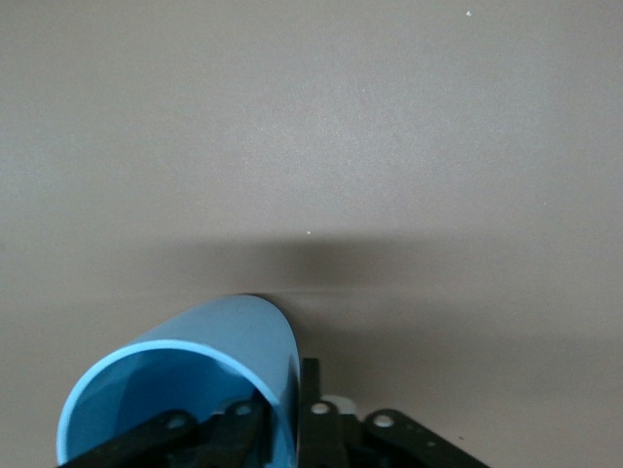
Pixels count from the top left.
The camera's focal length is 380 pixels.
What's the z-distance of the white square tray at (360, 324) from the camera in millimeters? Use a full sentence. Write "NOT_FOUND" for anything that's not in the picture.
NOT_FOUND
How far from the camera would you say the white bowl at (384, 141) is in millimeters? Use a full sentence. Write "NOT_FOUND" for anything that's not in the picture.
NOT_FOUND
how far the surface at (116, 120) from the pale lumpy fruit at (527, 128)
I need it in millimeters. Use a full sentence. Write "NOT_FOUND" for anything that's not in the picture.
NOT_FOUND
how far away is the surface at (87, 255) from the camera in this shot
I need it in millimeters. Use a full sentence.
From where the picture was taken, the surface at (87, 255) is about 226 mm away.
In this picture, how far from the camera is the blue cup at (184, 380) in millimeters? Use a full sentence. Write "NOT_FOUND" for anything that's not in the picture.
Measured from the camera, the blue cup at (184, 380) is 193 mm away.
